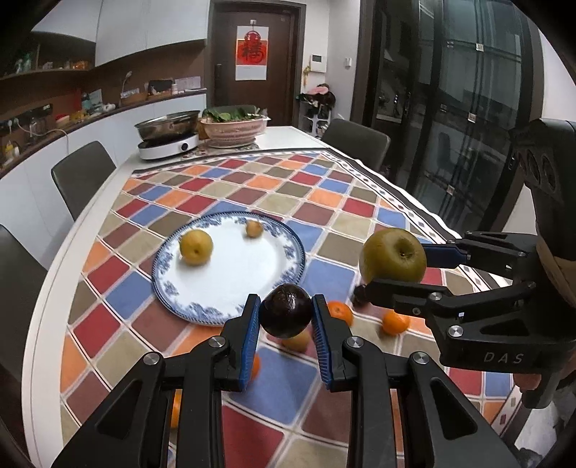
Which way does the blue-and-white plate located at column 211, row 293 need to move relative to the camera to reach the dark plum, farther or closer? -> closer
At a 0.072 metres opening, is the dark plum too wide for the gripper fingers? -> nope
